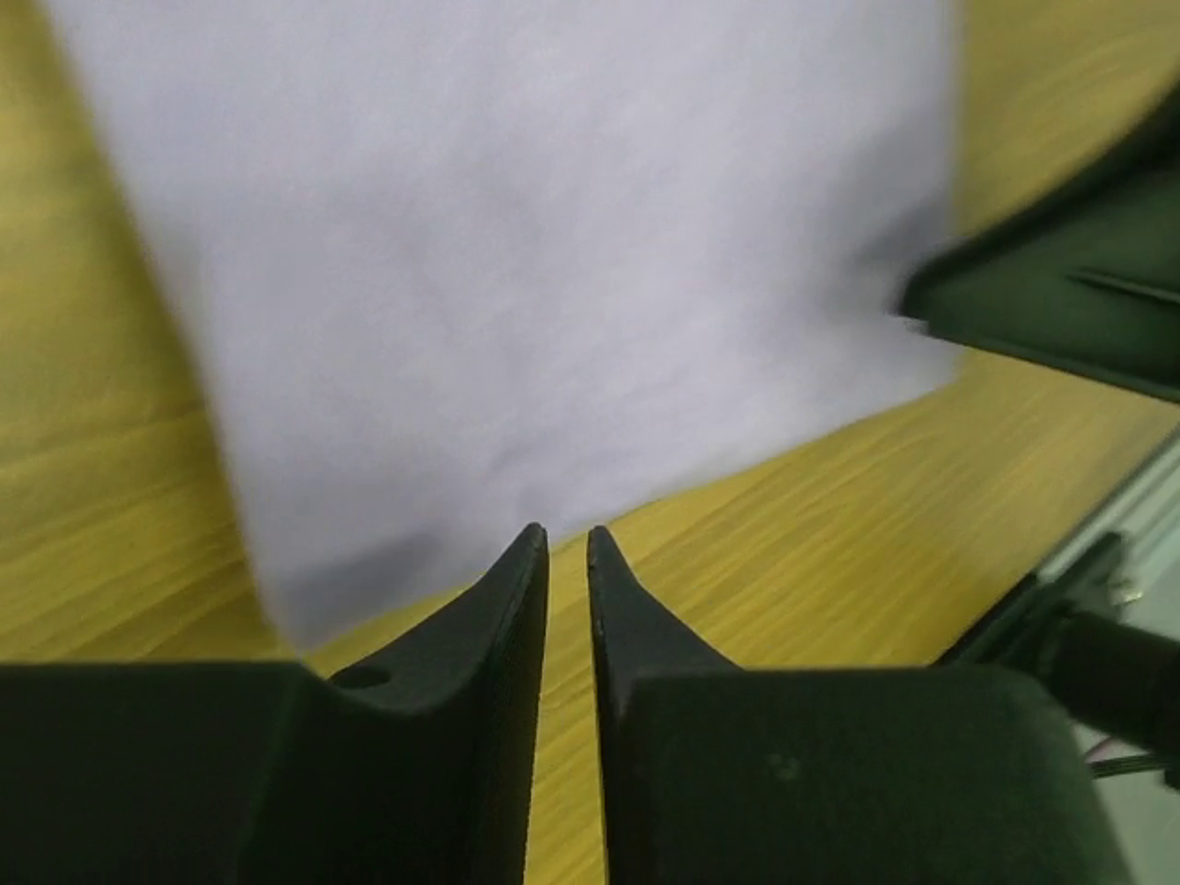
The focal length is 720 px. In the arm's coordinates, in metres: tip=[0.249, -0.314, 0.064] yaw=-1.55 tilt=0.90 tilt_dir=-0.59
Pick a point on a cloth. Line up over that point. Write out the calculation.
Cloth: pixel (506, 266)
Spot straight below the gripper: (468, 501)
Gap right in the picture: about 0.010 m
Gap up in the picture: about 0.059 m
Picture right, in the arm's axes = (cos(yaw), sin(yaw)) = (cos(-1.55), sin(-1.55)) = (0.021, -1.000)
Picture up, in the arm's axes = (-sin(yaw), cos(yaw)) = (1.000, 0.021)
Move = gap right * picture right + gap up * picture up = 0.010 * (0.021, -1.000) + 0.059 * (1.000, 0.021) = (0.059, -0.009) m
New position = tip + move = (0.249, -0.314) + (0.059, -0.009) = (0.308, -0.323) m
Length of the move = sqrt(0.059^2 + (-0.009)^2) = 0.060 m
Lined up to begin with (within 0.02 m)? 0.060 >= 0.02, so no
